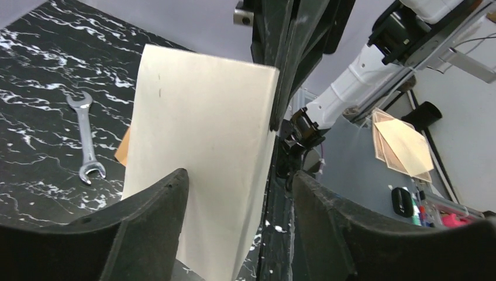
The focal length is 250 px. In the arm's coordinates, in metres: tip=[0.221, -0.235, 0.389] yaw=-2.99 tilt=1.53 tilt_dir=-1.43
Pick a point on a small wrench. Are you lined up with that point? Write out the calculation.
Small wrench: pixel (90, 166)
Going straight down, the gripper lands at: (239, 173)
Gap right in the image ≈ -0.166 m
Gap up in the image ≈ 0.176 m
Image right, in the arm's axes = (cos(yaw), sin(yaw)) = (cos(-2.99), sin(-2.99)) = (-0.989, -0.151)
Image up, in the arm's axes = (-sin(yaw), cos(yaw)) = (0.151, -0.989)
Move = gap right × image right + gap up × image up = -0.166 × (-0.989, -0.151) + 0.176 × (0.151, -0.989) = (0.191, -0.149) m
New position = tip + move = (0.221, -0.235) + (0.191, -0.149) = (0.412, -0.384) m
Distance to move = √(0.191² + (-0.149)²) = 0.242 m
Lined up (within 0.02 m)? 0.242 ≥ 0.02, so no
